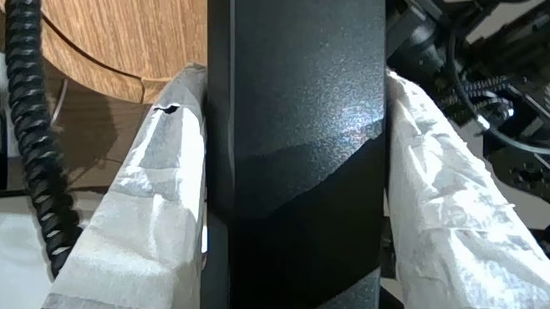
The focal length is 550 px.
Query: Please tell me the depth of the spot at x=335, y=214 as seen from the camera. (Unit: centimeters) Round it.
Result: About 13 centimetres from the camera.
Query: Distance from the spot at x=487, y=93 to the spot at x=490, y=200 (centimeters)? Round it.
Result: They're about 33 centimetres apart.
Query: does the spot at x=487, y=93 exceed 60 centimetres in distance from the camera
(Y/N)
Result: N
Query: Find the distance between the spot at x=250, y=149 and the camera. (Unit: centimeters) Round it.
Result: The camera is 13 centimetres from the spot at x=250, y=149.
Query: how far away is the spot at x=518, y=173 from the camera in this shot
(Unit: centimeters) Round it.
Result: Approximately 43 centimetres.
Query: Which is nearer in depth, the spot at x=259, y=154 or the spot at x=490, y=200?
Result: the spot at x=490, y=200
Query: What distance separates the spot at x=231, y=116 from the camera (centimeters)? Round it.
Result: I'd say 13 centimetres.
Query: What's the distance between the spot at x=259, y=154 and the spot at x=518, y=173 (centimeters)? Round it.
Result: I get 35 centimetres.
